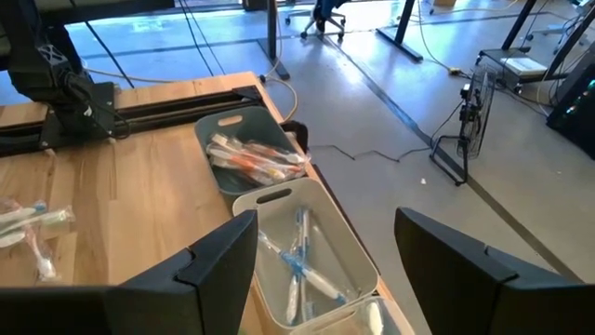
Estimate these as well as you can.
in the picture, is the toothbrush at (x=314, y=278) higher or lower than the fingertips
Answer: lower
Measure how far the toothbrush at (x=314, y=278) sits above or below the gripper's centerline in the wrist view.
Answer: 21.9 centimeters down
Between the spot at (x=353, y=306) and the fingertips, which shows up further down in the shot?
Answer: the spot at (x=353, y=306)
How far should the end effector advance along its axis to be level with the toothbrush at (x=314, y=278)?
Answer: 22.1 centimeters
